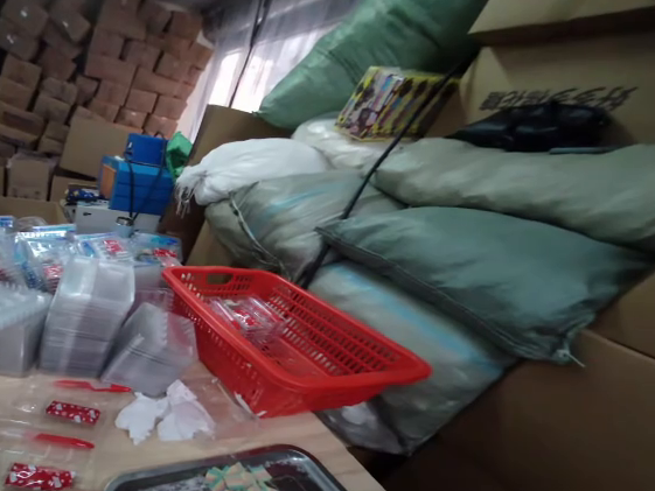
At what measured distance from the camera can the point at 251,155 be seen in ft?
4.11

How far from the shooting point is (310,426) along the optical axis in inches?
23.97

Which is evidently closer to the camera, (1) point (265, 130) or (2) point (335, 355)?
(2) point (335, 355)

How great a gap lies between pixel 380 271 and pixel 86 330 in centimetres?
64.7

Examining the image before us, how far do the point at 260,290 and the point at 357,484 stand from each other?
541 millimetres

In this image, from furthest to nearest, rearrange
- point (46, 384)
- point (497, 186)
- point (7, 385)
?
point (497, 186) > point (46, 384) > point (7, 385)

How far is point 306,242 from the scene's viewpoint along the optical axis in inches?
37.98

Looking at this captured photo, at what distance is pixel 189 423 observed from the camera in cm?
46.5

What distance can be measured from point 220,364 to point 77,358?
25.0 centimetres

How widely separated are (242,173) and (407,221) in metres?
0.56

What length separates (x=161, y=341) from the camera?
482 mm

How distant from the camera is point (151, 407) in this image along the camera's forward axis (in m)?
0.47

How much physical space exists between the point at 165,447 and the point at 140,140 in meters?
1.73

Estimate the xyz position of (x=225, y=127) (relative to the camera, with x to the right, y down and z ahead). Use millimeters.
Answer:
(-344, -561, 1412)

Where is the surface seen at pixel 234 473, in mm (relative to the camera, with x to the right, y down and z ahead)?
(-93, 382, 430)

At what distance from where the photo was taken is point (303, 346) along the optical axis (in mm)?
867

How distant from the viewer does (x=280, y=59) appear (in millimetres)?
3156

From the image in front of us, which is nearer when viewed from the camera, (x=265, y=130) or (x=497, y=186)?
(x=497, y=186)

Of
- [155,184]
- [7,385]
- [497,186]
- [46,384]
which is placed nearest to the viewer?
[7,385]

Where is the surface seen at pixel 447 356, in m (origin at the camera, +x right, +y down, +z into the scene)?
(0.194, 0.259, 0.781)

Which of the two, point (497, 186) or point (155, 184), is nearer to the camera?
point (497, 186)

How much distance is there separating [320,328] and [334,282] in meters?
0.15

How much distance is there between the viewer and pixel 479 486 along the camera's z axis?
84.6 cm
